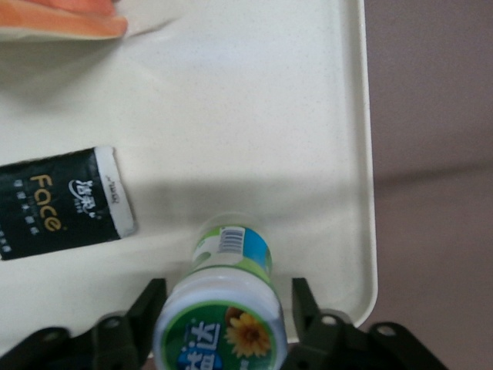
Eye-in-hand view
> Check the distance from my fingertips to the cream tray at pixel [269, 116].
10.0 cm
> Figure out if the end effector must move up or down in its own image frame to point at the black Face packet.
Up
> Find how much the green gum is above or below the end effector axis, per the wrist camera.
2.1 cm up
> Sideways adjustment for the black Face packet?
9.7 cm to the left
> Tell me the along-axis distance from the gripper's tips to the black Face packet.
1.0 cm
